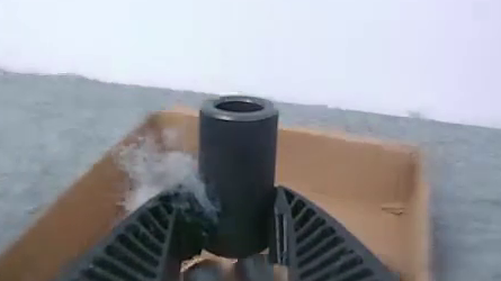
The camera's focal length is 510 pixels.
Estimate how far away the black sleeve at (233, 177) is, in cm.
11.4
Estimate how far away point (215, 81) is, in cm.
42.8
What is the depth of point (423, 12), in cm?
35.7
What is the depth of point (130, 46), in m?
0.437
